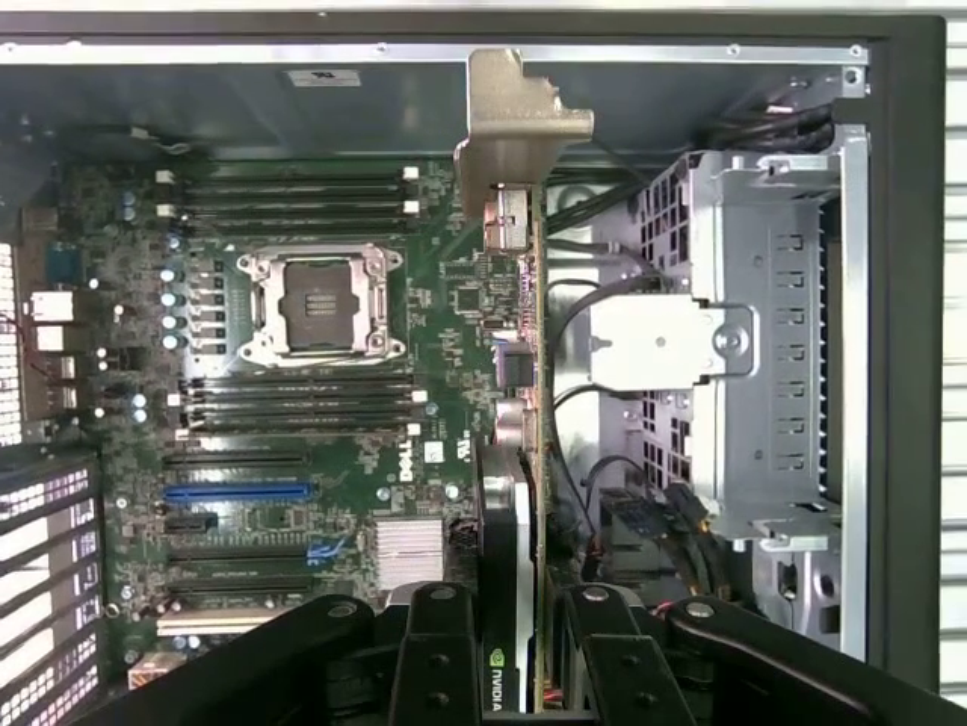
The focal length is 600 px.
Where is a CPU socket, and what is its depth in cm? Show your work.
Location: (321, 301)
Edges: (253, 307), (387, 302)
Apparent span = sqrt((387 - 253)^2 + (307 - 302)^2) = 134 px
Physical span ≈ 8.4 cm
Distance = focal length * physical span / apparent span = 600 * 8.4 / 134 = 37.6 cm
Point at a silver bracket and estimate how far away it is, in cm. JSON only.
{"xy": [519, 121], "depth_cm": 11.9}
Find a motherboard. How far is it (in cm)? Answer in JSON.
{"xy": [296, 318], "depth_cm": 37.1}
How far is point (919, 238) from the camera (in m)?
0.24
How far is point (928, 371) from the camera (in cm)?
23.7
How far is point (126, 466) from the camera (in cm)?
37.3
